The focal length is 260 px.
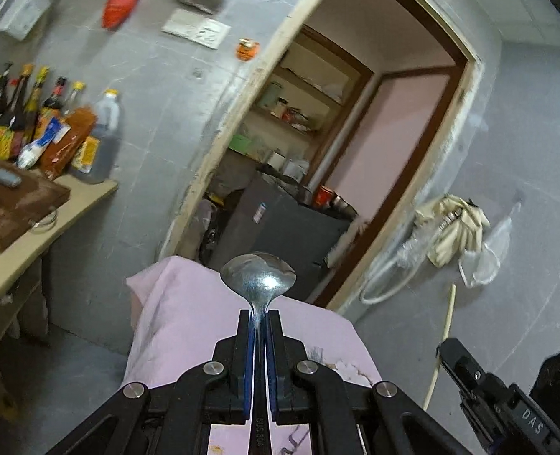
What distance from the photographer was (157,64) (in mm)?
536

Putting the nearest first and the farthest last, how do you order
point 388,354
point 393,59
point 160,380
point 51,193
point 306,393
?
point 306,393
point 160,380
point 51,193
point 388,354
point 393,59

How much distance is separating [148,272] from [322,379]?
473mm

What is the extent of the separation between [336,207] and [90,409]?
4.884 feet

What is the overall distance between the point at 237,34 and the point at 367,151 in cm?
123.3

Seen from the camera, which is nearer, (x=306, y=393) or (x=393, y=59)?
(x=306, y=393)

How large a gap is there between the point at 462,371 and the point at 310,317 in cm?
46.1

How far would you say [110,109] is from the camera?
49.5cm

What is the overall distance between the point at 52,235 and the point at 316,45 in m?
2.130

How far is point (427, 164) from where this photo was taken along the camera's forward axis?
877 millimetres

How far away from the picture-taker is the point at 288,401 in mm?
64

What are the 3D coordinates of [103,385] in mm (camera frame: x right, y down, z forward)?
(-678, 601, 679)

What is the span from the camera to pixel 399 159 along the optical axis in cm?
128.2

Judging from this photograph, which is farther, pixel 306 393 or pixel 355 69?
pixel 355 69

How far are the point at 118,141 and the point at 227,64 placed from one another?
366 mm

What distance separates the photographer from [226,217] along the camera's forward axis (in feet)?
5.556

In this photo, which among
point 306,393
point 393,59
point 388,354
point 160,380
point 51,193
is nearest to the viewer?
point 306,393

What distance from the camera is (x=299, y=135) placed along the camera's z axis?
2023mm

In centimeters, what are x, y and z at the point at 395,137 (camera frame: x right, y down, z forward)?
(69.7, -54.7, 136.8)

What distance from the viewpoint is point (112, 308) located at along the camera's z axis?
0.772 m

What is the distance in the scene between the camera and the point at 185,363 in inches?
11.22

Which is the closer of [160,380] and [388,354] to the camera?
[160,380]

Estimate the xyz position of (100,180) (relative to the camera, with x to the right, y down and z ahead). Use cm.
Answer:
(-47.9, -14.0, 56.6)
